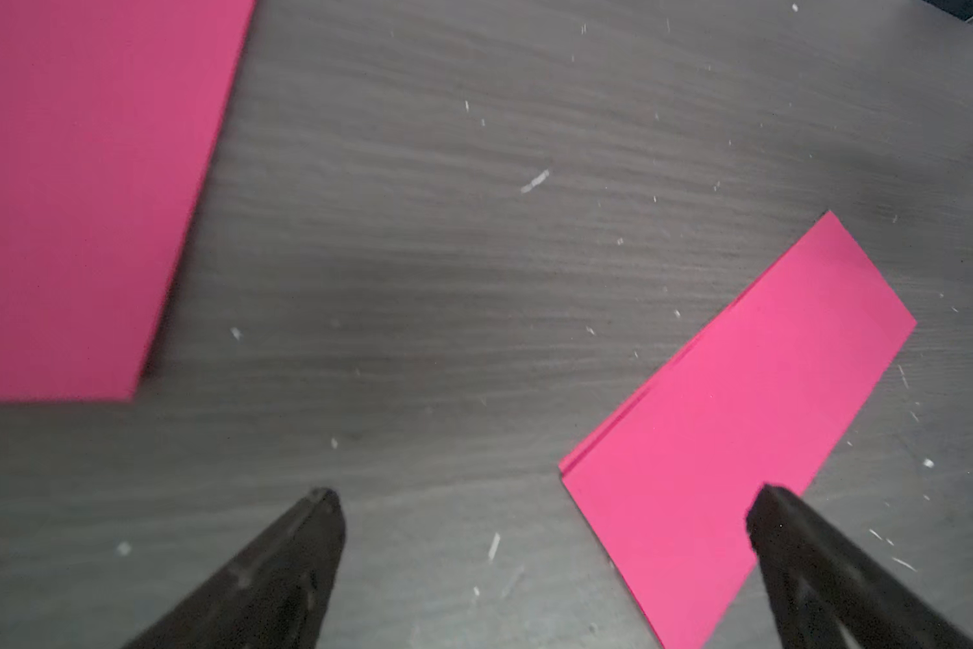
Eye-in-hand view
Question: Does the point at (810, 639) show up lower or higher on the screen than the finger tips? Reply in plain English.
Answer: In the shot, the point at (810, 639) appears lower than the finger tips.

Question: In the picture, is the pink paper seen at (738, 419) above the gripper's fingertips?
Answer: Yes.

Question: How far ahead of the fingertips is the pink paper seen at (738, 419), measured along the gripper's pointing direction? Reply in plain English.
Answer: Looking down the gripper's axis, the fingertips are behind the pink paper seen at (738, 419) by 131 mm.

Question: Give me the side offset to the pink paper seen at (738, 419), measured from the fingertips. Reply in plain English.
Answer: The off-center distance of the pink paper seen at (738, 419) from the gripper centerline is 119 mm right.

